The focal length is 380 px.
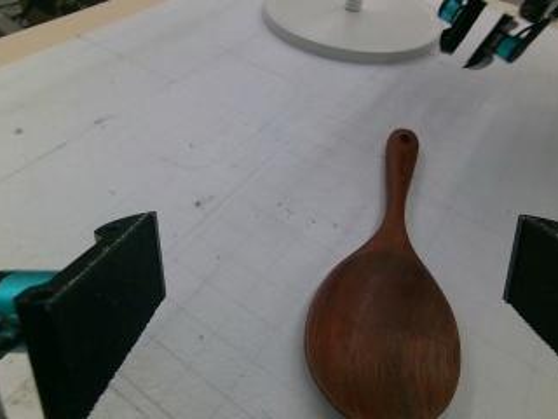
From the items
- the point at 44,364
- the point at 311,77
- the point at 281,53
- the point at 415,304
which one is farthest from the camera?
the point at 281,53

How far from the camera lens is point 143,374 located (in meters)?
0.177

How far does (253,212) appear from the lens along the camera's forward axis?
0.800 ft

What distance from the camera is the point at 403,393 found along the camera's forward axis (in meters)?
0.165

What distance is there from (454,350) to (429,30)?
362mm

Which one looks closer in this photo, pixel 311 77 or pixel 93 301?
pixel 93 301

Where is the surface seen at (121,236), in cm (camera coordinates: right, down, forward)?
(-3.2, 0.5, 7.8)

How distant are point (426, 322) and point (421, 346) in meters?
0.013

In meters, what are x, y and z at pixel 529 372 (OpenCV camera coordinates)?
(0.126, 0.082, 0.183)

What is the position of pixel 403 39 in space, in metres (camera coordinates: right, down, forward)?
(0.131, -0.179, 0.390)

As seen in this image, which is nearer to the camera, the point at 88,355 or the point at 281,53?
the point at 88,355

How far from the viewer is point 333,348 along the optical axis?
0.177 m

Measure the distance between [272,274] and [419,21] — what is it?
365 millimetres

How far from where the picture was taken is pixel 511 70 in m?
0.387

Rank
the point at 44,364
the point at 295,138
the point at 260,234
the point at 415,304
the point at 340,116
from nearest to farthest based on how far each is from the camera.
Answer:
the point at 44,364, the point at 415,304, the point at 260,234, the point at 295,138, the point at 340,116

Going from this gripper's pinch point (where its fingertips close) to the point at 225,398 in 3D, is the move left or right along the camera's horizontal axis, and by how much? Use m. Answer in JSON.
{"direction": "left", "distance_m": 0.039}

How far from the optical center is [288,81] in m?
0.345

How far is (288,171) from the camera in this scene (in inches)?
10.59

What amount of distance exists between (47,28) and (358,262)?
0.394 meters

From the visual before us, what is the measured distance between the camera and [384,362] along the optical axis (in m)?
0.174

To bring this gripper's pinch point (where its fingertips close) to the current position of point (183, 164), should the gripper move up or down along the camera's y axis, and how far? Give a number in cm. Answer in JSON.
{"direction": "up", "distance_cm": 3.9}

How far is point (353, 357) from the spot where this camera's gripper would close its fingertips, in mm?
89

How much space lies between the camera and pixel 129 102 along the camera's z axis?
31.3cm

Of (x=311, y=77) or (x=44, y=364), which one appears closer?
(x=44, y=364)

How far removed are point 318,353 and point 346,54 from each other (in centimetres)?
29.9

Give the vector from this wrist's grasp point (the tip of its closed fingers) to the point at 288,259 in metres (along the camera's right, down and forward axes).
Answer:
(-0.009, 0.021, 0.108)

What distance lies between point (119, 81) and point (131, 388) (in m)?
0.259
